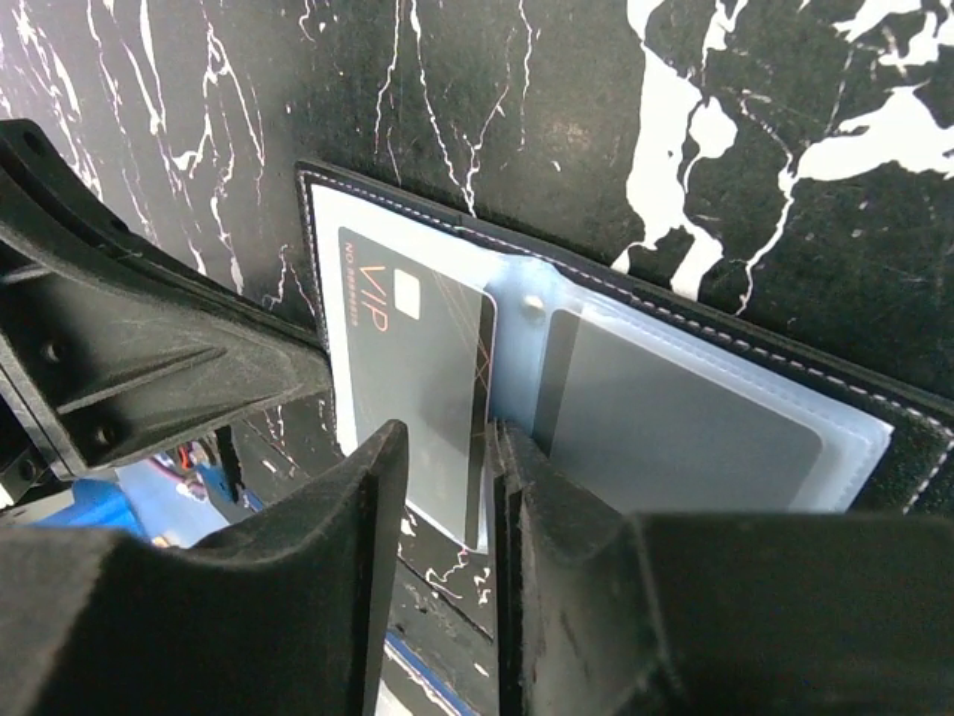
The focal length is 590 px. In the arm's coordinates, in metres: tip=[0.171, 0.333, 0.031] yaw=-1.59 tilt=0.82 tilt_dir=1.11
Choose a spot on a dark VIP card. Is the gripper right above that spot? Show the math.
Dark VIP card: pixel (410, 373)
Going straight down, the gripper lands at: (456, 423)
Gap right in the picture: about -0.016 m
Gap up in the picture: about 0.008 m
Picture right, in the arm's axes = (cos(yaw), sin(yaw)) = (cos(-1.59), sin(-1.59)) = (-0.019, -1.000)
Picture up, in the arm's axes = (-sin(yaw), cos(yaw)) = (1.000, -0.019)
Move = gap right * picture right + gap up * picture up = -0.016 * (-0.019, -1.000) + 0.008 * (1.000, -0.019) = (0.008, 0.016) m
New position = tip + move = (0.171, 0.333) + (0.008, 0.016) = (0.179, 0.349) m
Length of the move = sqrt(0.008^2 + 0.016^2) = 0.018 m
Lined up (within 0.02 m)? 0.018 < 0.02, so yes
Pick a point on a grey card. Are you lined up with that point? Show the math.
Grey card: pixel (678, 425)
Going straight down, the gripper lands at: (456, 423)
Gap right in the picture: about 0.054 m
Gap up in the picture: about 0.026 m
Picture right, in the arm's axes = (cos(yaw), sin(yaw)) = (cos(-1.59), sin(-1.59)) = (-0.019, -1.000)
Picture up, in the arm's axes = (-sin(yaw), cos(yaw)) = (1.000, -0.019)
Move = gap right * picture right + gap up * picture up = 0.054 * (-0.019, -1.000) + 0.026 * (1.000, -0.019) = (0.025, -0.054) m
New position = tip + move = (0.171, 0.333) + (0.025, -0.054) = (0.196, 0.279) m
Length of the move = sqrt(0.025^2 + (-0.054)^2) = 0.060 m
Lined up (within 0.02 m)? 0.060 >= 0.02, so no
